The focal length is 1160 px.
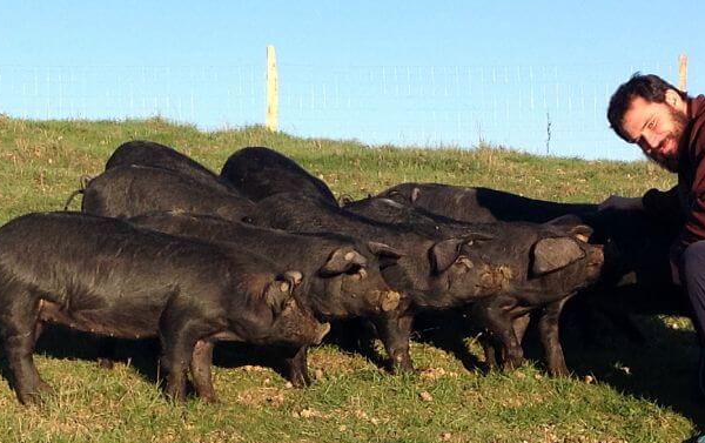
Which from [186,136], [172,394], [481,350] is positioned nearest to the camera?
[172,394]

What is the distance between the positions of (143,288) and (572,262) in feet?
8.93

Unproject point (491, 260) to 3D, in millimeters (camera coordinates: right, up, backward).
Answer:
(911, -254, -7591)

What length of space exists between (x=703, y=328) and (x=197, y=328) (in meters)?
2.77

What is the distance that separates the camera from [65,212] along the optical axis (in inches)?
286

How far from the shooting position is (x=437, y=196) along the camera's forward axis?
980 centimetres

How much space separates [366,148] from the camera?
16.4 m

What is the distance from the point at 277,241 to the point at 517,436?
2.09 metres

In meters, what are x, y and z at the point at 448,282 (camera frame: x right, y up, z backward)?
(0.62, -0.40, -7.54)

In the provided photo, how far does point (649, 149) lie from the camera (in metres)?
6.04

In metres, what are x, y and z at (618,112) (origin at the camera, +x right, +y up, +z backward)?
(1.37, 0.56, -5.88)

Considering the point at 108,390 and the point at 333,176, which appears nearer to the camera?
the point at 108,390

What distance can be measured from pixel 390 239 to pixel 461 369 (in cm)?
99

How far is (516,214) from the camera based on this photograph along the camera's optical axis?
940 centimetres

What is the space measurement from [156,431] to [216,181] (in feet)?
12.8

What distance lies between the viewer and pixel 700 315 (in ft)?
19.0

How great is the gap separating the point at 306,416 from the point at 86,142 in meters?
10.1

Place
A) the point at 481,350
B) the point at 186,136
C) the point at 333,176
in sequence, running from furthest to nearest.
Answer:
the point at 186,136
the point at 333,176
the point at 481,350

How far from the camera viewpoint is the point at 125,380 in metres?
6.92

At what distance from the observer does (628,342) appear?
8405mm

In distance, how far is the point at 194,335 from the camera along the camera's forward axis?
667 cm

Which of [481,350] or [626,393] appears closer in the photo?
[626,393]
